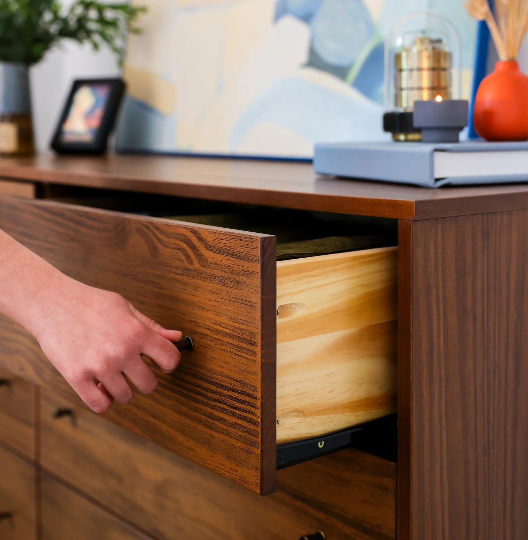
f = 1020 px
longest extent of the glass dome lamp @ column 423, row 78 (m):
0.19
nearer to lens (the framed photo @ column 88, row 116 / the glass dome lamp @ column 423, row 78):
glass dome lamp
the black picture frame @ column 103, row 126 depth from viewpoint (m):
2.16
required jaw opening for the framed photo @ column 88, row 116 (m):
0.11
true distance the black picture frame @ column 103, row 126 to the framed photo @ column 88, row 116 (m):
0.07
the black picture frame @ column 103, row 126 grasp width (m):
0.11
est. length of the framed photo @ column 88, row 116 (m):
0.19
